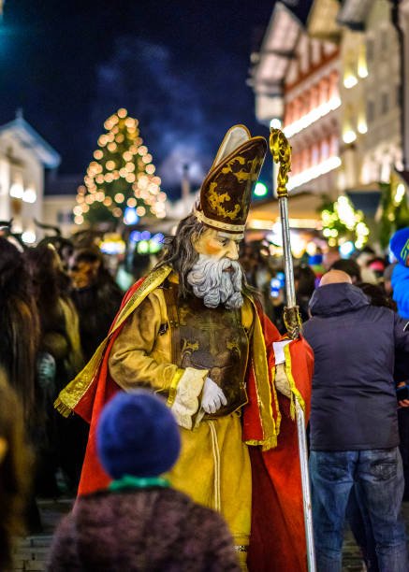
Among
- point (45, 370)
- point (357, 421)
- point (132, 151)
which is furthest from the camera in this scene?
point (132, 151)

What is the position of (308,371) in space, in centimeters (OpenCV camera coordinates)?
(56, 46, 432)

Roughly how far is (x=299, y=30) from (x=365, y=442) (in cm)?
4740

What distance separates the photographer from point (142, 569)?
6.87 feet

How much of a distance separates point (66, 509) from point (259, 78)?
4981cm

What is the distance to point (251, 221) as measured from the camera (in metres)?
20.9

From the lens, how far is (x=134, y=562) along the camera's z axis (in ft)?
6.84

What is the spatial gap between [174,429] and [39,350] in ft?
16.9

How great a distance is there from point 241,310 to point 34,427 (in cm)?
221

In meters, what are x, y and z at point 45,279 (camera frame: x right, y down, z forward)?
(-1.45, -0.06, 7.30)

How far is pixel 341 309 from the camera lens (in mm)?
5062

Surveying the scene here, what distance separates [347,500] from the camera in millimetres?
5070

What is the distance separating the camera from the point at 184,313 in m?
4.36

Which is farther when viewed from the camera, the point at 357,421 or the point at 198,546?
the point at 357,421

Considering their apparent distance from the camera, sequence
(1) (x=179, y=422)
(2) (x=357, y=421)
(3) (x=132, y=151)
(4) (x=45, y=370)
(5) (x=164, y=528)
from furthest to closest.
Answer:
(3) (x=132, y=151), (4) (x=45, y=370), (2) (x=357, y=421), (1) (x=179, y=422), (5) (x=164, y=528)

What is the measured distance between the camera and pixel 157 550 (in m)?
2.10

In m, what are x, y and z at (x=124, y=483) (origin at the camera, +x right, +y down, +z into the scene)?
(-0.22, 0.54, 2.17)

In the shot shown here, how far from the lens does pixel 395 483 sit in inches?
192

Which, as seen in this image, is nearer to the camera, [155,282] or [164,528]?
[164,528]

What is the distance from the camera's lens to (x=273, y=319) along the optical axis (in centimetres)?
837

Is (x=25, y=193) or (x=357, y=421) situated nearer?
(x=357, y=421)

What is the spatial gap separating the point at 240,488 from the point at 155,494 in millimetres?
2255

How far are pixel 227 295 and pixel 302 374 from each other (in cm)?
58
